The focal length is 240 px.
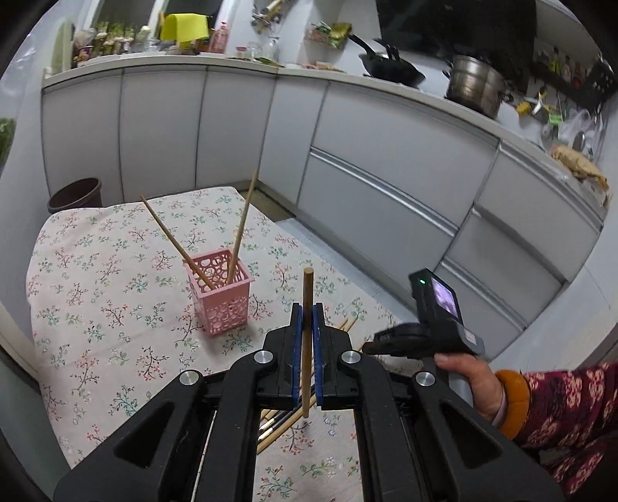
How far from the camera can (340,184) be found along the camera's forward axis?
0.970 meters

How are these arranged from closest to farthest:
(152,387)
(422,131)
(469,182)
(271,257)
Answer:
(152,387) → (271,257) → (469,182) → (422,131)

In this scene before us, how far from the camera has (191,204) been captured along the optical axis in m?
0.573

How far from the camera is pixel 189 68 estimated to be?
70.5 centimetres

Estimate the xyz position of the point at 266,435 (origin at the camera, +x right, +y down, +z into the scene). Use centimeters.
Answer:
(-5.1, 22.1, 22.1)

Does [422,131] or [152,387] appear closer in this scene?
[152,387]

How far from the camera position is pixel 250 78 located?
0.933 m

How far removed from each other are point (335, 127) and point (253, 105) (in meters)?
0.500

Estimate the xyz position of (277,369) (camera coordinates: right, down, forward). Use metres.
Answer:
(-0.010, 0.038, 0.071)

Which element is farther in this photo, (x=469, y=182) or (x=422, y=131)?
(x=422, y=131)

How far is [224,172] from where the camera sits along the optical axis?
120.6cm

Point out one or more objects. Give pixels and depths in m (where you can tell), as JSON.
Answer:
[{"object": "bamboo chopstick", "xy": [308, 286], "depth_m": 0.119}, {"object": "brown bin", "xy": [75, 193]}, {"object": "pink lattice holder", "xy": [220, 296], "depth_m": 0.277}, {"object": "floral cloth", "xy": [97, 270]}]

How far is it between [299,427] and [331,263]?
83.3 centimetres

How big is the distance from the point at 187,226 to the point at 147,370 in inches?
13.55

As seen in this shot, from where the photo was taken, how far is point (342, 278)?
1.595 ft

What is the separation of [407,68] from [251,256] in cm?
105.5

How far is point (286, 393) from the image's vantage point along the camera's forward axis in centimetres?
6.2

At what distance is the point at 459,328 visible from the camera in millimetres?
188
